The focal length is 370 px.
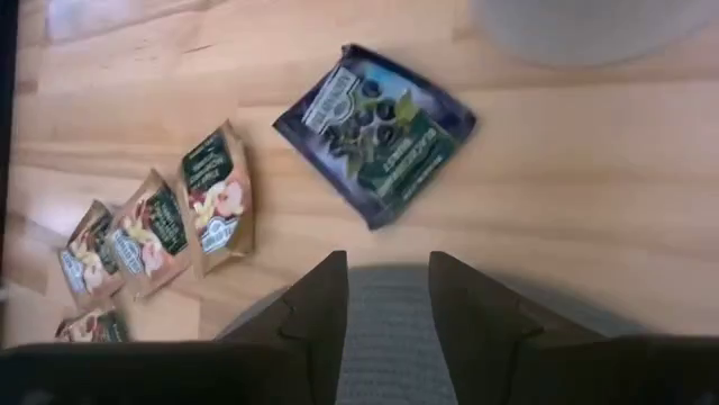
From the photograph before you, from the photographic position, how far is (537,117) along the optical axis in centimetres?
13.6

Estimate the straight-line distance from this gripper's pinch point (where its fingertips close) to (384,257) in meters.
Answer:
0.056

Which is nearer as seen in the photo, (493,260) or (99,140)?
(493,260)

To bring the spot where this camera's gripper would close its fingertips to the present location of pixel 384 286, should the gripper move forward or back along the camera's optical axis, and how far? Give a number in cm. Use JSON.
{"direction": "forward", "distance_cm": 5.3}

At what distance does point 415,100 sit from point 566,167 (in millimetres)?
65

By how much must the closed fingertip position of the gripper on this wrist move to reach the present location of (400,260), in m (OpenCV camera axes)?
(0.009, 0.006, 0.052)

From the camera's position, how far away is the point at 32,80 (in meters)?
0.350

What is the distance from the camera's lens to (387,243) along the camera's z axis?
164 millimetres

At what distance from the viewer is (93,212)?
0.271m

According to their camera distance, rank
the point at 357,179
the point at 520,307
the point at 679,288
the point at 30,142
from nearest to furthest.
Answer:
the point at 520,307 < the point at 679,288 < the point at 357,179 < the point at 30,142

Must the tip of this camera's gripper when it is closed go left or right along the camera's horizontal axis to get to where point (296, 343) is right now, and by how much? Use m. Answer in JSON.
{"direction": "left", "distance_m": 0.020}

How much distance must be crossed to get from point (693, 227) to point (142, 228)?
0.921 ft

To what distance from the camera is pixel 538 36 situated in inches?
5.30

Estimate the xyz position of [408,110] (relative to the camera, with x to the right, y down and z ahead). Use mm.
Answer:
(23, -41, 158)

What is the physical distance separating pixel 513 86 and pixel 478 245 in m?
0.064

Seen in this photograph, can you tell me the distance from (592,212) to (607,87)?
4.4 centimetres

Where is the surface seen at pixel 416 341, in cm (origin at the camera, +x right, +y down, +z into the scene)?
(2.5, 5.8, 15.4)

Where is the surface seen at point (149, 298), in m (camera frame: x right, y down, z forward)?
(-0.143, 0.064, 0.250)

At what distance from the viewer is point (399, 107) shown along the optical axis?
15.9cm

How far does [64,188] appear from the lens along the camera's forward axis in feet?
1.028

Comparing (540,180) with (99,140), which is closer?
(540,180)

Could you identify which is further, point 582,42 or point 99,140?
point 99,140

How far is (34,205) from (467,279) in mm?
420

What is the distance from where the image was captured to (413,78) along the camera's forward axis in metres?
0.154

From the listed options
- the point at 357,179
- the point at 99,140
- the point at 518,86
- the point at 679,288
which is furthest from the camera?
the point at 99,140

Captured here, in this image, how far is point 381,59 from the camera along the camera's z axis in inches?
6.09

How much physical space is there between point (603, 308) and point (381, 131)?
10.8cm
